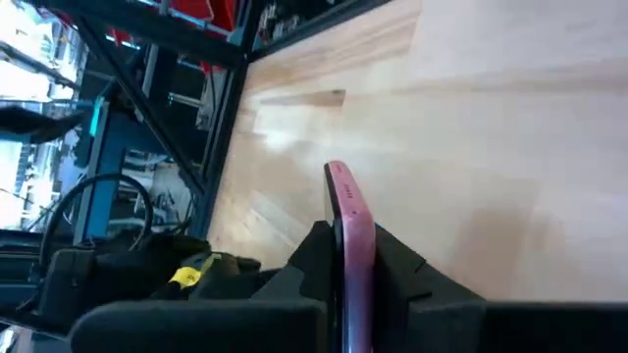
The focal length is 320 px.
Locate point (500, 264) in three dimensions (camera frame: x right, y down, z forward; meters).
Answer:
(0.077, 0.036, 0.133)

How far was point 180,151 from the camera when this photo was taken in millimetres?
520

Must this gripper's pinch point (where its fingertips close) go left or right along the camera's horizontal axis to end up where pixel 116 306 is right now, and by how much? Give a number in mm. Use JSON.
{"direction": "left", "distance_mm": 32}

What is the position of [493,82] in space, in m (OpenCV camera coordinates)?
(0.085, -0.047, 0.153)

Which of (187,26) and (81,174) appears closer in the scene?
(187,26)

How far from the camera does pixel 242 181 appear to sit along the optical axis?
465 mm

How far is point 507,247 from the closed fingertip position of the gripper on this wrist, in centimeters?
7.4

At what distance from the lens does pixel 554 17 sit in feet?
0.438

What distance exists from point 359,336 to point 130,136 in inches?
38.94

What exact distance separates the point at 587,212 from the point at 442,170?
6.7 centimetres

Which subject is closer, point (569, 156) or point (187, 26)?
point (569, 156)

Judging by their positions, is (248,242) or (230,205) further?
(230,205)

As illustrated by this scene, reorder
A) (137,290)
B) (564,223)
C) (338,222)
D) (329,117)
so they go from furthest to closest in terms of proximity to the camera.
(329,117)
(137,290)
(564,223)
(338,222)

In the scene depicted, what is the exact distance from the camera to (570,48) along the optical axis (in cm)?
12.6

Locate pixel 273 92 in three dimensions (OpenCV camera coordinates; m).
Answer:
(-0.059, -0.118, 0.431)

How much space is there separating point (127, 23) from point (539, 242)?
545 mm

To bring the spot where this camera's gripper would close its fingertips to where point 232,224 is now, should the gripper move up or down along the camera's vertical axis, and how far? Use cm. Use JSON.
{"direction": "down", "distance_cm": 4.7}

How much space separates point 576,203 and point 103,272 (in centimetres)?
25.6

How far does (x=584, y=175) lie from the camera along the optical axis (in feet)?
0.373

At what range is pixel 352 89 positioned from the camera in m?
0.262

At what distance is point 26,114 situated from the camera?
0.818 meters

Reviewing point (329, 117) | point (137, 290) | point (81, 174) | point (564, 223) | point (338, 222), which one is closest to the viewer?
point (338, 222)

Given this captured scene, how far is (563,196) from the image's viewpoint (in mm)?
118

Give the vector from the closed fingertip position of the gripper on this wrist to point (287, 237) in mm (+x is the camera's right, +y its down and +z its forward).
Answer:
(-39, 38, 201)

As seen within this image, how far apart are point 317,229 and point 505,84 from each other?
118 mm

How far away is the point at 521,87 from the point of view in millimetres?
140

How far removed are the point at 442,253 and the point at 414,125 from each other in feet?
0.258
